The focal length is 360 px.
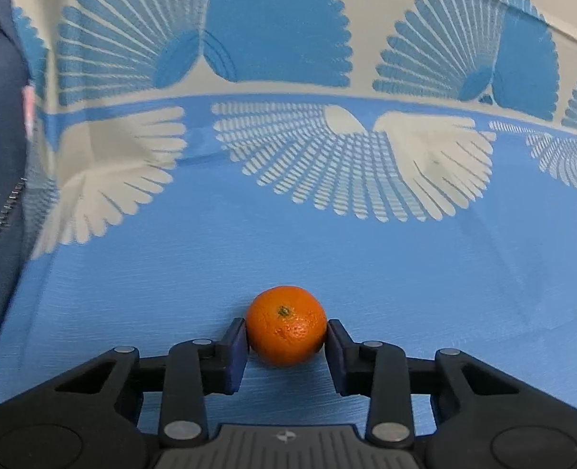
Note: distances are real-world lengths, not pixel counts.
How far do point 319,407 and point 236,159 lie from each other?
0.204 m

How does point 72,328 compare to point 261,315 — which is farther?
point 72,328

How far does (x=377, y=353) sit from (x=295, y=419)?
3.23 inches

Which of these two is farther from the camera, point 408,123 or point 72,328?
point 408,123

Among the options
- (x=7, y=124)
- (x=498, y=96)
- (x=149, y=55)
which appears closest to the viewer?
(x=7, y=124)

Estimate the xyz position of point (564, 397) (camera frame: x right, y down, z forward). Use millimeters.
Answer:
(169, 99, 150)

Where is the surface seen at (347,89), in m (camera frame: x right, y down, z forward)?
(0.056, -0.138, 0.317)

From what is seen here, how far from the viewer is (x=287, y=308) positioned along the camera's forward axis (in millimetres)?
144

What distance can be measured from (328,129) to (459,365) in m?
0.265

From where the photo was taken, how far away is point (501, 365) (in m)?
0.170

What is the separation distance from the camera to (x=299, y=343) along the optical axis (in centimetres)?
13.8

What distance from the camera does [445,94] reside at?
0.332m

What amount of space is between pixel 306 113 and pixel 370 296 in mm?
187

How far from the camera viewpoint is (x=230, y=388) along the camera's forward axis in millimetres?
103

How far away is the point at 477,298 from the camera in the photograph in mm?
203

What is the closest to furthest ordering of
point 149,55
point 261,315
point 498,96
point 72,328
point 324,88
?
point 261,315 < point 72,328 < point 149,55 < point 324,88 < point 498,96

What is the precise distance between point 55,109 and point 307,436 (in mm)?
319

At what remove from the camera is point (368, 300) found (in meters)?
0.204

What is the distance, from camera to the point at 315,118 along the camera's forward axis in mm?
315

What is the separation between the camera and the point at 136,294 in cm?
20.2

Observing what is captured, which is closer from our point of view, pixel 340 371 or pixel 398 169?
pixel 340 371

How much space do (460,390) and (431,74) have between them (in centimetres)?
33.7

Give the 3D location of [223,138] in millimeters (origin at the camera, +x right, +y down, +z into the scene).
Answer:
(-56, -83, 298)
